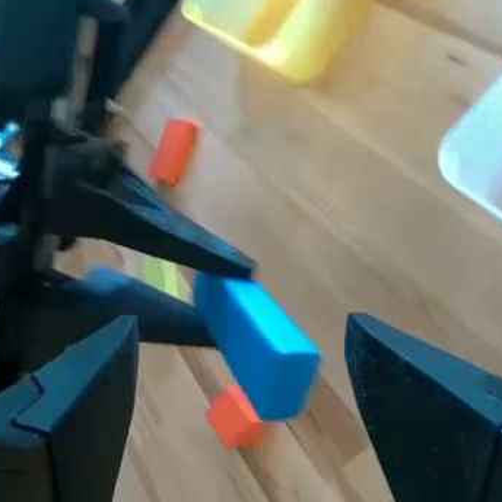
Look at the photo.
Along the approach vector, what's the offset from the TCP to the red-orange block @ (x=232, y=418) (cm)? I'd say 16.8 cm.
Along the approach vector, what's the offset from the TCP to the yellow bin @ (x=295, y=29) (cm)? I'd say 27.6 cm.
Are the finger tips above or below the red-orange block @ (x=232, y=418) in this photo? In the photo, the finger tips are above the red-orange block @ (x=232, y=418).
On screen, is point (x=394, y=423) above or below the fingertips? In the photo, point (x=394, y=423) is below the fingertips.
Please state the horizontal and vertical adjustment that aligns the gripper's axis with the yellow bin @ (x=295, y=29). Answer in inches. Shift 2.2 in to the right and 3.4 in up.
